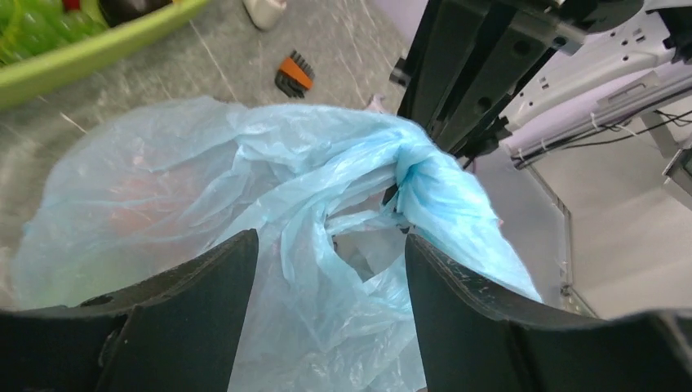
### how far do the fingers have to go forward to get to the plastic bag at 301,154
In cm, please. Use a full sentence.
For the fingertips to be even with the plastic bag at 301,154, the arm must advance 5.0 cm.

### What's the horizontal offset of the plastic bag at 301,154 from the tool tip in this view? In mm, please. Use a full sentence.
Lining my fingers up with the plastic bag at 301,154 takes a sideways move of 17 mm left.

